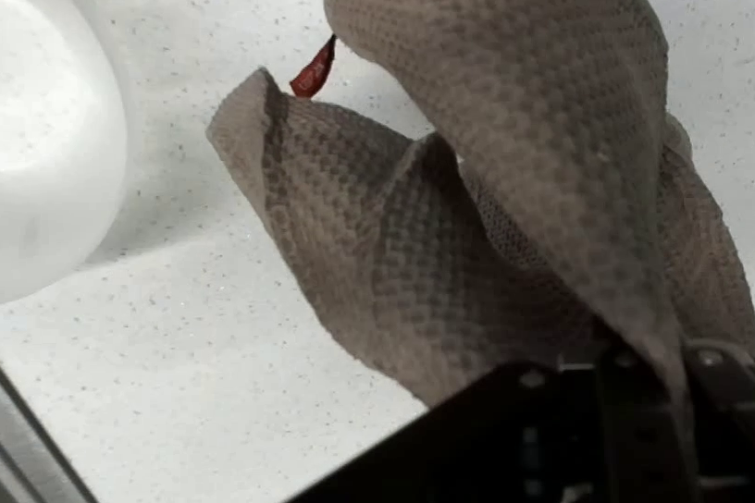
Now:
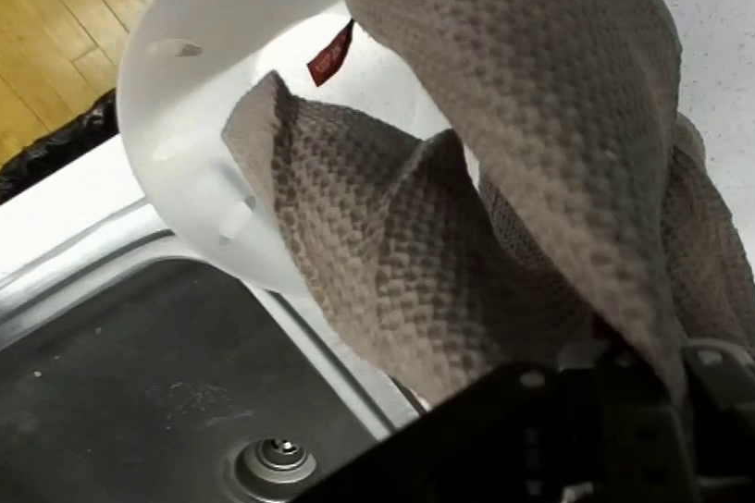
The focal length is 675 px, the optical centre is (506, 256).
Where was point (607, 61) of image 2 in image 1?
moved
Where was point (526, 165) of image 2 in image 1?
moved
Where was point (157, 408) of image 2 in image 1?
out of view
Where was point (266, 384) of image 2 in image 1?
out of view
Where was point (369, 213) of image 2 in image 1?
moved
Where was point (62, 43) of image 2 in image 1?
out of view
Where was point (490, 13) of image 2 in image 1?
moved
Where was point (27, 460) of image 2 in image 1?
out of view
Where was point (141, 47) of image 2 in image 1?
out of view
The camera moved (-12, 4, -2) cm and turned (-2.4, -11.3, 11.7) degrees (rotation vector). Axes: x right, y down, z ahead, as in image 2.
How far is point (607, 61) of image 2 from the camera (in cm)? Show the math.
In image 1: it moved, so can't triangulate
Estimated depth: about 14.6 cm
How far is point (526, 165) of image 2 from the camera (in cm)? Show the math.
In image 1: it moved, so can't triangulate
Estimated depth: about 13.7 cm
